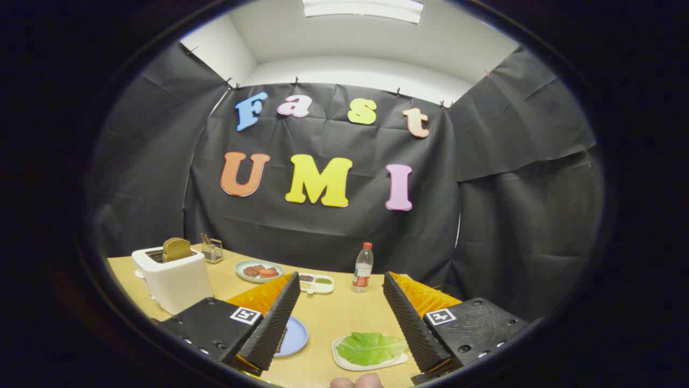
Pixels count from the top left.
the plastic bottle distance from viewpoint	57 centimeters
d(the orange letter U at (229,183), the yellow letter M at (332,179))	66 centimeters
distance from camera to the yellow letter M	97 centimeters
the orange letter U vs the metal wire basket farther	the orange letter U
